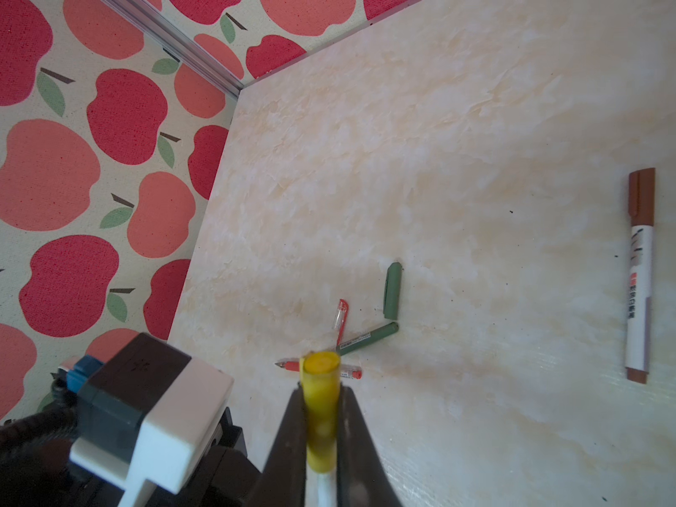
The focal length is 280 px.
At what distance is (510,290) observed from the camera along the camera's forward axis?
0.26 meters

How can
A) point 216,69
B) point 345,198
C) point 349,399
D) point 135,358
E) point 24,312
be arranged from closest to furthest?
point 349,399
point 135,358
point 345,198
point 24,312
point 216,69

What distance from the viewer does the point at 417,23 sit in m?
0.39

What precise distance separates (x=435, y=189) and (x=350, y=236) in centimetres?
11.7

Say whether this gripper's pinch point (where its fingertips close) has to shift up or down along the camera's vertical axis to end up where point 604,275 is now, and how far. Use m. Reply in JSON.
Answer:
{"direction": "up", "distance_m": 0.031}

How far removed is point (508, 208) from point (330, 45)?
16.73 inches

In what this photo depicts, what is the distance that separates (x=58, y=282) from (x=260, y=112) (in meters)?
0.51

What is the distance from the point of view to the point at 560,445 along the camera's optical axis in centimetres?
22.2

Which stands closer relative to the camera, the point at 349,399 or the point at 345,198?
the point at 349,399

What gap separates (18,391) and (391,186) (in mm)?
720

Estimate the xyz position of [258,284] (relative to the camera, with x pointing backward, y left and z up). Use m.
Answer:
(-0.470, 0.134, -0.047)

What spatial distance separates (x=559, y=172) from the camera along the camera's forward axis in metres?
0.26

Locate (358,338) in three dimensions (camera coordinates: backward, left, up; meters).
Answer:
(-0.328, -0.022, -0.089)

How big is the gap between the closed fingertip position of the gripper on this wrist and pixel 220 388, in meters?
0.04

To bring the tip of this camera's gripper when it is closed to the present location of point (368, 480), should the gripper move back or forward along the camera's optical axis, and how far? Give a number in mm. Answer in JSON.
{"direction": "back", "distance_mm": 35}

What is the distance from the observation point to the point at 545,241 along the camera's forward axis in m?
0.25

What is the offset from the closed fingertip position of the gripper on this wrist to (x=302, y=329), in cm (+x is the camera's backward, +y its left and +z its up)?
(-29.5, 4.2, -5.0)

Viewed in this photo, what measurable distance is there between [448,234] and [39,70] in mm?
718

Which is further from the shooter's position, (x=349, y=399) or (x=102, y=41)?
(x=102, y=41)

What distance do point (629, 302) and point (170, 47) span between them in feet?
2.78

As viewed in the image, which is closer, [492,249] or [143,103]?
[492,249]

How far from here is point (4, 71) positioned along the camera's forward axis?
0.42 metres

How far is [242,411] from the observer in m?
0.42

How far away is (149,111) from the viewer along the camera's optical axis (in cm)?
59.2

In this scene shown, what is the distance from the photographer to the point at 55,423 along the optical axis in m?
0.10

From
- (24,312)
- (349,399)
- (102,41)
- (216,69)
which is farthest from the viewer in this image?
(216,69)

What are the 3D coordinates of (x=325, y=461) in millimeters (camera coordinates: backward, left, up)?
(-94, 4, -62)
